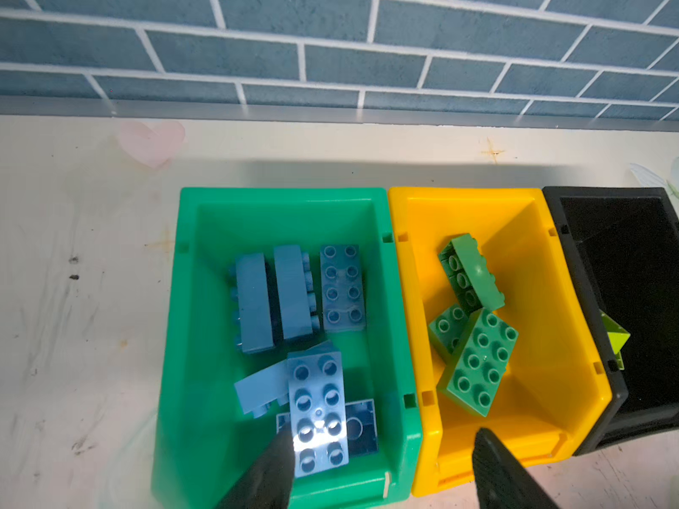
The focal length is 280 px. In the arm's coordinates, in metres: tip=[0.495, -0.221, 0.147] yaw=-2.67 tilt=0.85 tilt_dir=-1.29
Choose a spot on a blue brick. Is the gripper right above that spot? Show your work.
Blue brick: at (343, 289)
Where the gripper would land: (346, 418)
Error right in the image ≈ -0.005 m
Error up in the image ≈ 0.085 m
Image right, in the arm's axes = (cos(yaw), sin(yaw)) = (cos(-2.67), sin(-2.67)) = (-0.891, -0.454)
Image up, in the arm's axes = (-sin(yaw), cos(yaw)) = (0.454, -0.891)
Move = error right × image right + error up × image up = -0.005 × (-0.891, -0.454) + 0.085 × (0.454, -0.891) = (0.043, -0.073) m
Target = tip + move = (0.495, -0.221) + (0.043, -0.073) = (0.538, -0.294) m
Length of the move = √(0.043² + (-0.073)²) = 0.085 m
Lined up (within 0.02 m)? 0.085 ≥ 0.02, so no
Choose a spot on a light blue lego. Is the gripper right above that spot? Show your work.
Light blue lego: at (292, 262)
Where the gripper would land: (346, 418)
Error right in the image ≈ -0.044 m
Error up in the image ≈ 0.097 m
Image right, in the arm's axes = (cos(yaw), sin(yaw)) = (cos(-2.67), sin(-2.67)) = (-0.891, -0.454)
Image up, in the arm's axes = (-sin(yaw), cos(yaw)) = (0.454, -0.891)
Move = error right × image right + error up × image up = -0.044 × (-0.891, -0.454) + 0.097 × (0.454, -0.891) = (0.083, -0.066) m
Target = tip + move = (0.495, -0.221) + (0.083, -0.066) = (0.578, -0.287) m
Length of the move = √(0.083² + (-0.066)²) = 0.106 m
Lined up (within 0.02 m)? 0.106 ≥ 0.02, so no
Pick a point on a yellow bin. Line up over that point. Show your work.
Yellow bin: at (552, 398)
Where the gripper would land: (346, 418)
Error right in the image ≈ 0.146 m
Error up in the image ≈ 0.010 m
Image right, in the arm's axes = (cos(yaw), sin(yaw)) = (cos(-2.67), sin(-2.67)) = (-0.891, -0.454)
Image up, in the arm's axes = (-sin(yaw), cos(yaw)) = (0.454, -0.891)
Move = error right × image right + error up × image up = 0.146 × (-0.891, -0.454) + 0.010 × (0.454, -0.891) = (-0.126, -0.075) m
Target = tip + move = (0.495, -0.221) + (-0.126, -0.075) = (0.369, -0.296) m
Length of the move = √((-0.126)² + (-0.075)²) = 0.147 m
Already lined up (within 0.02 m)? 0.147 ≥ 0.02, so no
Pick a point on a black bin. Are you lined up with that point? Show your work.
Black bin: at (637, 276)
Where the gripper would land: (346, 418)
Error right in the image ≈ 0.255 m
Error up in the image ≈ 0.104 m
Image right, in the arm's axes = (cos(yaw), sin(yaw)) = (cos(-2.67), sin(-2.67)) = (-0.891, -0.454)
Image up, in the arm's axes = (-sin(yaw), cos(yaw)) = (0.454, -0.891)
Move = error right × image right + error up × image up = 0.255 × (-0.891, -0.454) + 0.104 × (0.454, -0.891) = (-0.180, -0.208) m
Target = tip + move = (0.495, -0.221) + (-0.180, -0.208) = (0.315, -0.429) m
Length of the move = √((-0.180)² + (-0.208)²) = 0.275 m
Lined up (within 0.02 m)? 0.275 ≥ 0.02, so no
